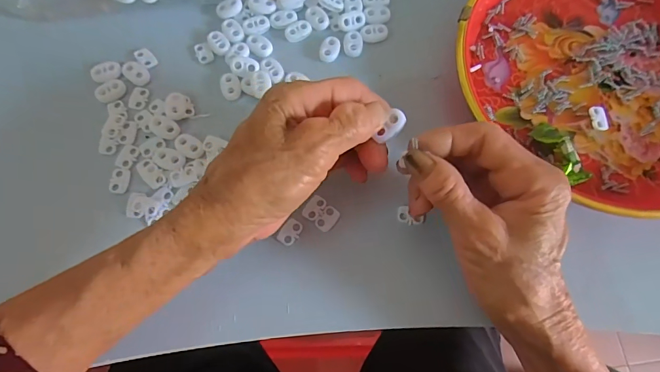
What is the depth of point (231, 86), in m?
0.29
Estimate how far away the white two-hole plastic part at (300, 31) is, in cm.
30.7
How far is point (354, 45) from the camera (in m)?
0.30
